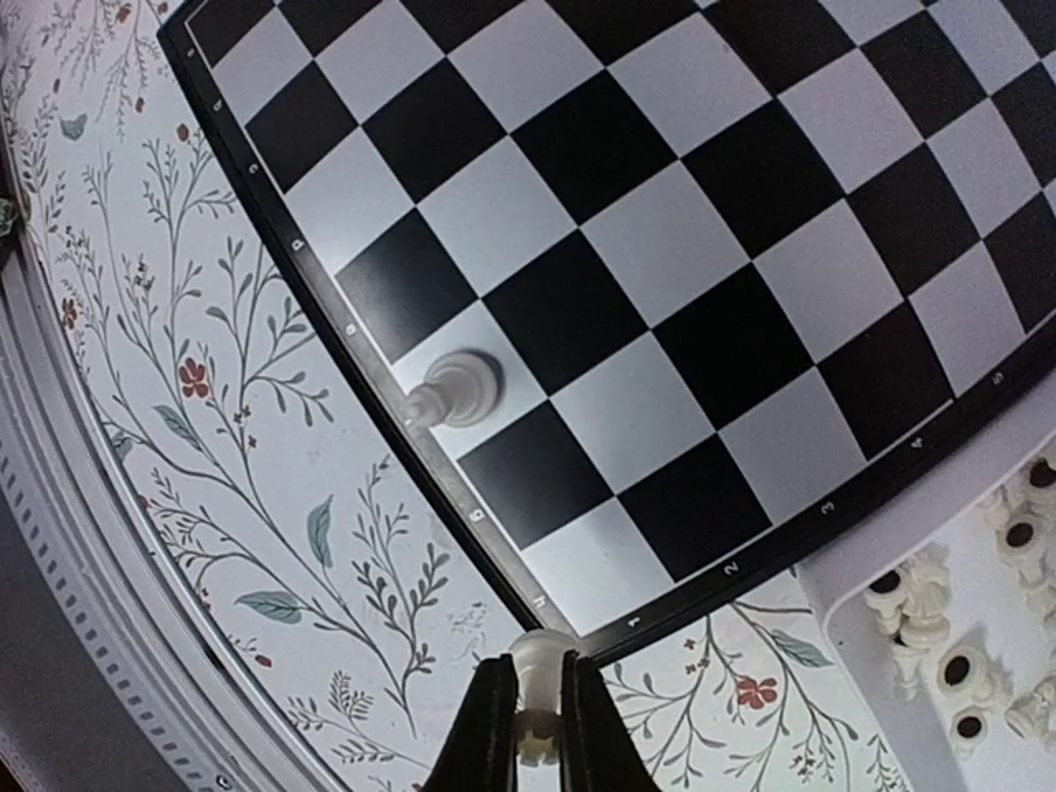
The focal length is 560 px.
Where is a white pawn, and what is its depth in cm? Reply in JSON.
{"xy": [431, 405], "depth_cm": 11.9}
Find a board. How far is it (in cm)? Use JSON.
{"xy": [743, 235], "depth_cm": 13.1}
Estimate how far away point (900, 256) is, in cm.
12.4
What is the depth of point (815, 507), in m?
0.138
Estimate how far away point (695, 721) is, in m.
0.172
